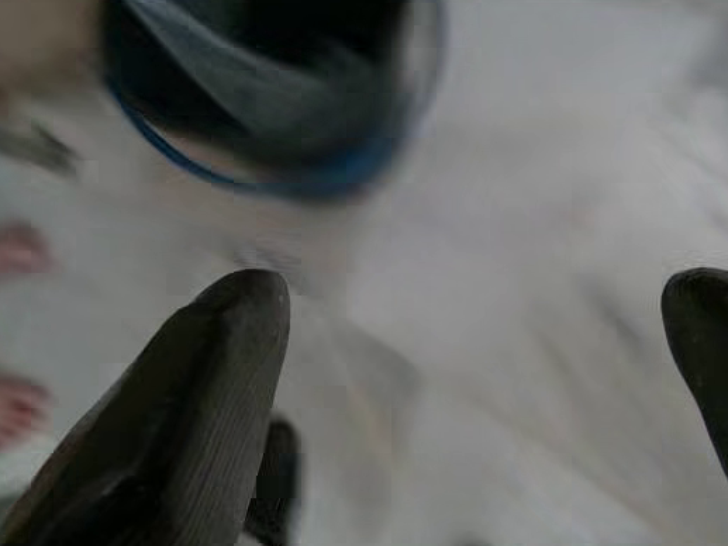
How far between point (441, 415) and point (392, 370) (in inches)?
2.90

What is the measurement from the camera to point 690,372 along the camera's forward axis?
3.61 inches

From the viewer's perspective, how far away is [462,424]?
63.7 cm

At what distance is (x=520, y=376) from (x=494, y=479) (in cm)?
11.4

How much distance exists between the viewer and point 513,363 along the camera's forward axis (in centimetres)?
64.0

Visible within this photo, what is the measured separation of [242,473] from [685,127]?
2.641 feet

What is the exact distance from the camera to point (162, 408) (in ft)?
0.203

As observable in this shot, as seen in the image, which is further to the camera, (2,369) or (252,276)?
(2,369)

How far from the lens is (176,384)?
2.55 inches

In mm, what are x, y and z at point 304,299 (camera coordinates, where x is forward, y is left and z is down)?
(683, 70, 30)

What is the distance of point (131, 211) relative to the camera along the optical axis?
786 millimetres

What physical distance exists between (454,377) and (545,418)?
109 millimetres

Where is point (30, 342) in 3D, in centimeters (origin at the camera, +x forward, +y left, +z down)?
(78.8, 44.5, 9.2)

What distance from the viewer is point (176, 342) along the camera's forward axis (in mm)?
73

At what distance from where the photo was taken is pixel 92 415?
6.4 centimetres

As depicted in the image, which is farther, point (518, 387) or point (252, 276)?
point (518, 387)

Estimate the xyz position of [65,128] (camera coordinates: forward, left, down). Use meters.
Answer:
(0.805, 0.416, -0.202)

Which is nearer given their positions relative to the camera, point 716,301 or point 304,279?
point 716,301

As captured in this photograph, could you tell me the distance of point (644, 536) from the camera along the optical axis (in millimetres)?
605

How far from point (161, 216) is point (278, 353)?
28.47 inches

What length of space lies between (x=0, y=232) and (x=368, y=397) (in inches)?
22.56

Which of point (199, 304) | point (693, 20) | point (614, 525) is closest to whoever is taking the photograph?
point (199, 304)

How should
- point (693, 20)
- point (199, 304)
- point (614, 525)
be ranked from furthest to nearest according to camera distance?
point (693, 20)
point (614, 525)
point (199, 304)
